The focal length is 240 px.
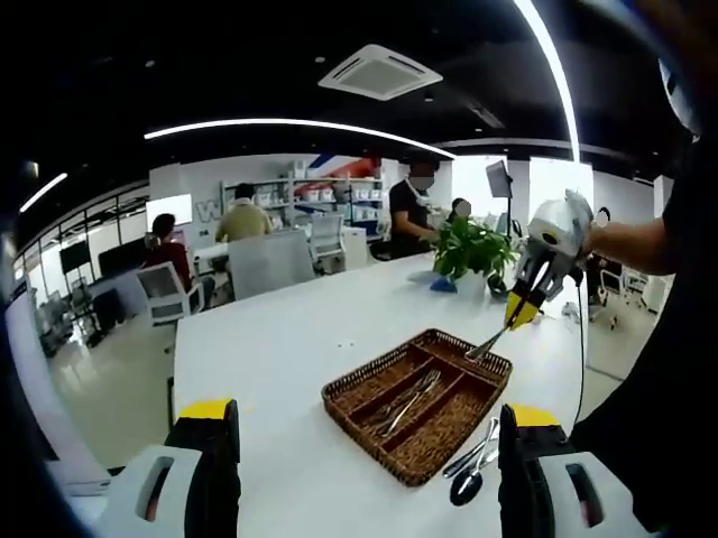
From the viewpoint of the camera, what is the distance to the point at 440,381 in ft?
1.58

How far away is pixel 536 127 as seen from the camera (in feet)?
8.66

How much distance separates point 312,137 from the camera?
12.917 feet

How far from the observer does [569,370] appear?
44.8 centimetres

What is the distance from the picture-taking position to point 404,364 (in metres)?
0.55

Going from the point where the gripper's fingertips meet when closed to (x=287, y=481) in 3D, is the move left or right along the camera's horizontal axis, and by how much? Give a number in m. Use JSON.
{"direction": "left", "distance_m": 0.131}

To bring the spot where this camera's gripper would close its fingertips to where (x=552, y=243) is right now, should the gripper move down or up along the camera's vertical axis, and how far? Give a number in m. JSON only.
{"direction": "up", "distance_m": 0.108}

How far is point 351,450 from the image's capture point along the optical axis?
0.34m

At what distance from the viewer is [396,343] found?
646 millimetres

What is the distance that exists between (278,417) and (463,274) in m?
0.79

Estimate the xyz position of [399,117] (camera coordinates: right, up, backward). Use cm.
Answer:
(46.2, 295.8, -322.5)

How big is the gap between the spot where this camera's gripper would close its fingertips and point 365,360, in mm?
475

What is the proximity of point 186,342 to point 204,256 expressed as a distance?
2079mm

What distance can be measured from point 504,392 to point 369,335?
0.41 m

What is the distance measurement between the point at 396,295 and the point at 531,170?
4.97 m

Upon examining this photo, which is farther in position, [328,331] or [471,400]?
[328,331]

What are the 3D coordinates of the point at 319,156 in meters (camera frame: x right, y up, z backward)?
(-1.145, 2.878, -4.394)

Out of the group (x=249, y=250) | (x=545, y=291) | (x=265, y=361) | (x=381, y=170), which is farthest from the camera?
(x=381, y=170)

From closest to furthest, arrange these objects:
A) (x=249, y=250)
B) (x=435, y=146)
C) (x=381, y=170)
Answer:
1. (x=249, y=250)
2. (x=435, y=146)
3. (x=381, y=170)

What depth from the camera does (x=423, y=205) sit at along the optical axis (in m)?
1.62

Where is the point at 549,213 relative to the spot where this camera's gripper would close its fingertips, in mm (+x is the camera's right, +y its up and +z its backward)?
(210, 141, -87)

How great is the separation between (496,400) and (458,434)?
12.6cm

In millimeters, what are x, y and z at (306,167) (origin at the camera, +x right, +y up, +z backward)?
(-1369, 2564, -4318)

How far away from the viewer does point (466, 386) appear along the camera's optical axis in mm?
451

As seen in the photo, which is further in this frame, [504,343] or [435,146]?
[435,146]

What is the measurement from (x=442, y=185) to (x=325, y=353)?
5792mm
